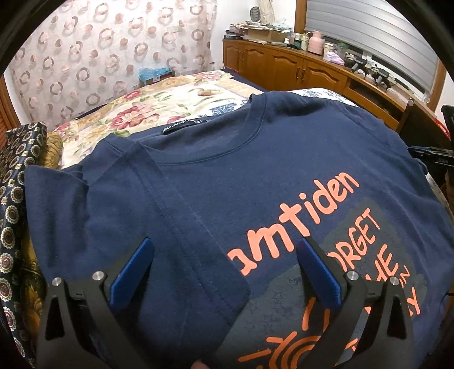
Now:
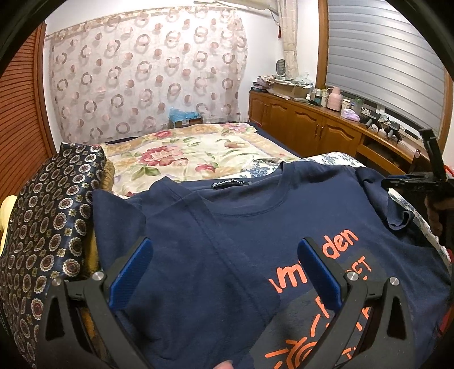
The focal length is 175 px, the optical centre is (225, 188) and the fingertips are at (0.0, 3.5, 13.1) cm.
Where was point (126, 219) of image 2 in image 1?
[59, 192]
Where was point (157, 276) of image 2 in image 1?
[97, 255]
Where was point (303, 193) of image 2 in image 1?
[281, 128]
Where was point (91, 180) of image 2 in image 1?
[24, 158]
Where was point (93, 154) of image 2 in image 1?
[30, 131]
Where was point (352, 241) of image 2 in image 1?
[351, 187]
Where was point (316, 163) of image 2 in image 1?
[295, 94]
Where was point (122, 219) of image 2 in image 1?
[53, 193]
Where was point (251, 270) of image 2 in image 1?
[205, 239]
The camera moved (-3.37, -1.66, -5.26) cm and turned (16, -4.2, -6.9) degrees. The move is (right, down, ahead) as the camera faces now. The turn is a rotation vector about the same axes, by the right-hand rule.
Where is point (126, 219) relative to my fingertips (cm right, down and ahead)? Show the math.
Match in image 1: (59, 192)
Lens distortion: too large to triangulate
Depth ≈ 15.7 cm
Right of the camera ≈ -10.1 cm
Down from the camera ≈ 3.2 cm
From the fingertips = (right, down, depth) - fingertips = (-10.1, 3.2, 15.7) - (0.0, 3.5, 13.1) = (-10.1, -0.3, 2.6) cm
If I closed now, would that point be between the fingertips? no
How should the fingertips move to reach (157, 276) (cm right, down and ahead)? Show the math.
Match in image 1: (97, 255)
Lens distortion: too large to triangulate
Depth ≈ 13.9 cm
Right of the camera ≈ -6.4 cm
Down from the camera ≈ 8.2 cm
From the fingertips = (right, down, depth) - fingertips = (-6.4, 8.2, 13.9) - (0.0, 3.5, 13.1) = (-6.4, 4.7, 0.8) cm
If I closed now, would that point be between the fingertips? no
